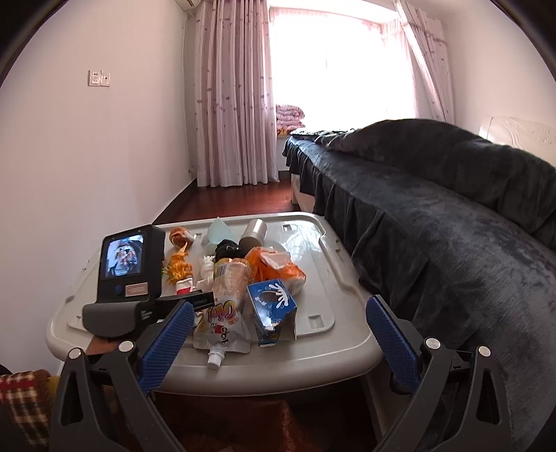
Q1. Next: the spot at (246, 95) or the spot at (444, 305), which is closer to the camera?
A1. The spot at (444, 305)

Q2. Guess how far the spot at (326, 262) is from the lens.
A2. ~0.409 metres

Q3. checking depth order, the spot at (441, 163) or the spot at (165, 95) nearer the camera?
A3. The spot at (441, 163)

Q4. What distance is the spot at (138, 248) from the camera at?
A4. ~0.182 metres

